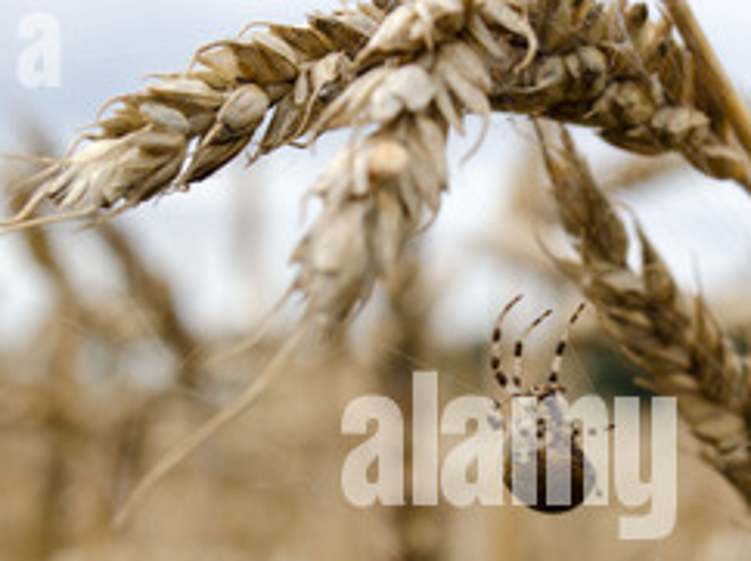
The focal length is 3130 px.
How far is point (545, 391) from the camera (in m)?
0.341
